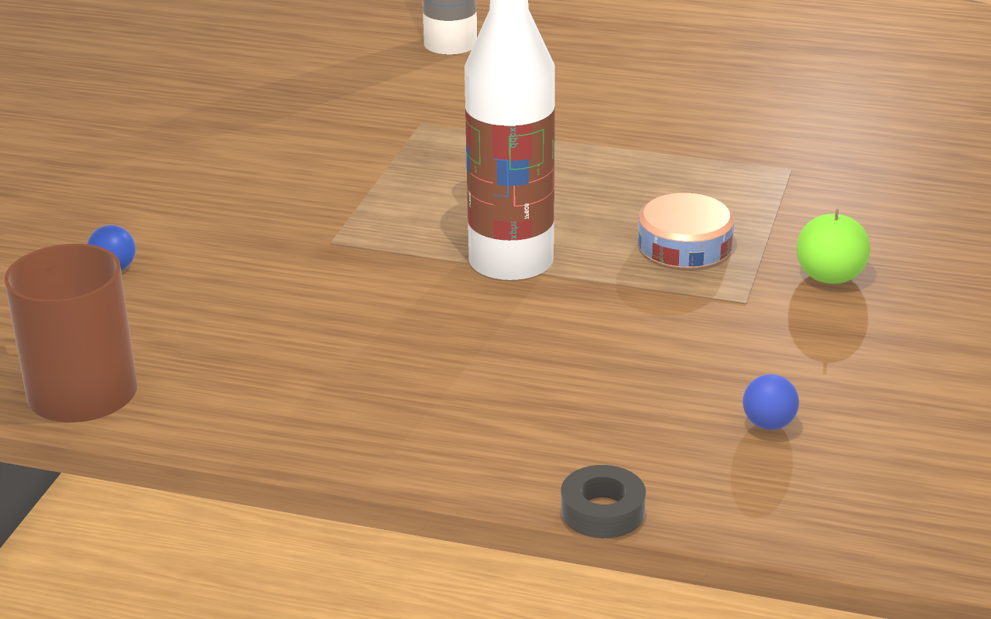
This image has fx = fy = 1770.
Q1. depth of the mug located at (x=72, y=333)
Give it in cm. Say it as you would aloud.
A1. one hundred thirty-four centimetres

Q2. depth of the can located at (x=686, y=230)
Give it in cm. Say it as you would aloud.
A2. one hundred fifty-five centimetres

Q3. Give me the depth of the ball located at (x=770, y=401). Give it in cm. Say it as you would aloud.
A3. one hundred thirty-three centimetres

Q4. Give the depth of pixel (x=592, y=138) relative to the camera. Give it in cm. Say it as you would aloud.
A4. one hundred seventy-nine centimetres

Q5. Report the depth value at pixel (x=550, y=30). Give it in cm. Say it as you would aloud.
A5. two hundred two centimetres

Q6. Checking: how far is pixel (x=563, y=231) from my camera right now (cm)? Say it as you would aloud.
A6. one hundred sixty-two centimetres

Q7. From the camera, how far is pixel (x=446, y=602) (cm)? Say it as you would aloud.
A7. two hundred thirty-seven centimetres

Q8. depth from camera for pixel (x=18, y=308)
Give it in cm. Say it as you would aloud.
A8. one hundred thirty-three centimetres

